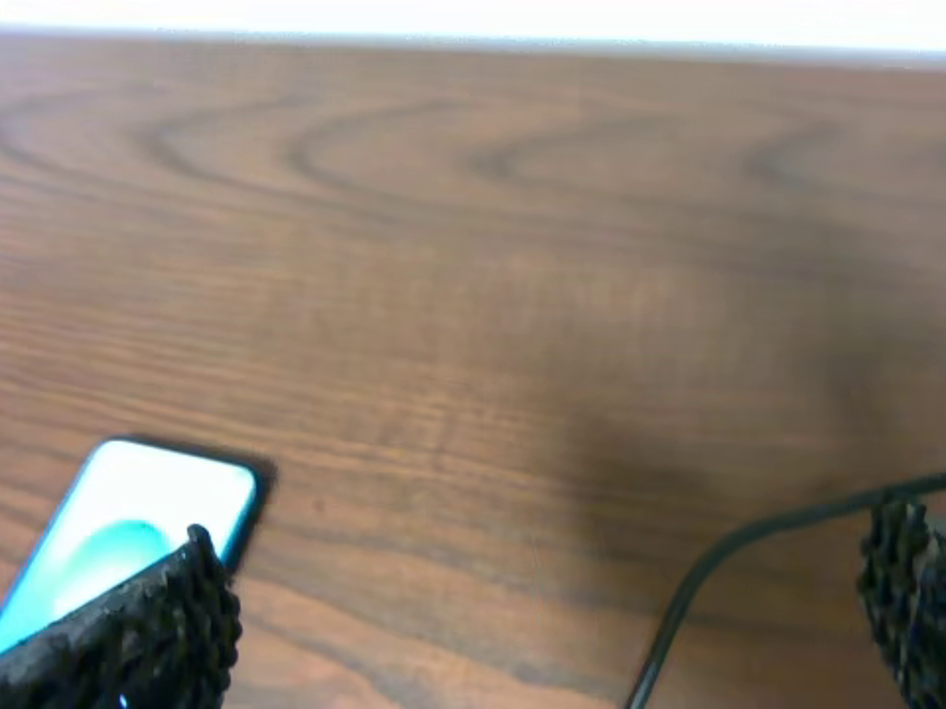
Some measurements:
The Euclidean distance from the gripper fingertips to the phone at x=158, y=485 is 20.1 centimetres.
